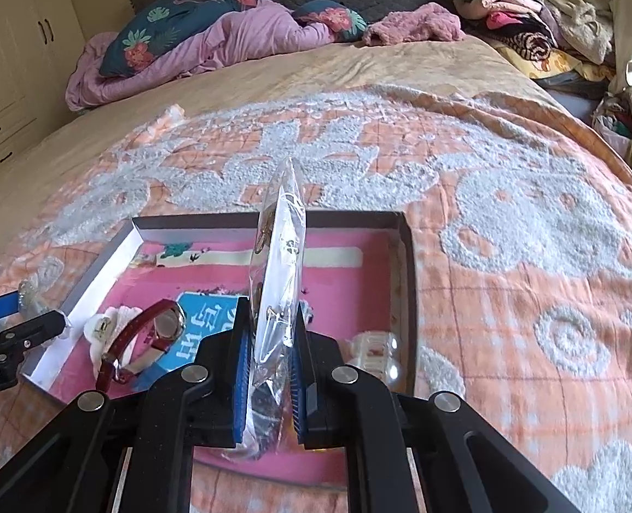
Quick one: the spot at pixel 32,249 nearer the lens than the spot at pixel 364,414?
=> No.
For this photo, is the dark red watch near 161,332 or the spot at pixel 518,443 closer to the camera?
=> spot at pixel 518,443
Is the distance from the camera to the spot at pixel 40,248 greater than the distance to the spot at pixel 490,287?
=> Yes.
From the camera, how far is the spot at pixel 111,351 in m?
=> 0.203
